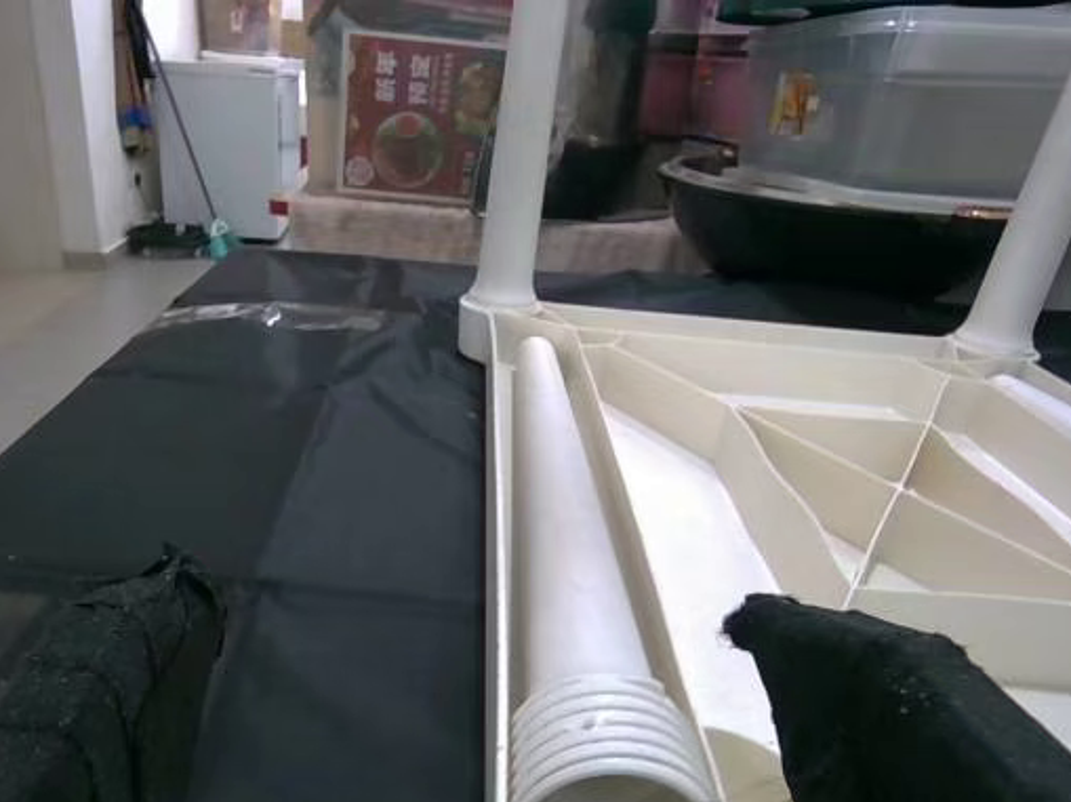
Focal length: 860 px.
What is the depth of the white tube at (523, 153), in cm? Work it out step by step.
True size ≈ 3.3 cm
Edges: (495, 150), (547, 156)
Size in the image = √((547 − 495)² + (156 − 150)²) = 52 px
Depth = focal length × true size / size in the image = 860 × 3.3 / 52 = 54.6 cm
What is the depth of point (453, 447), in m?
0.456
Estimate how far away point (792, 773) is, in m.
0.093
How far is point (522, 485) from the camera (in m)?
0.357
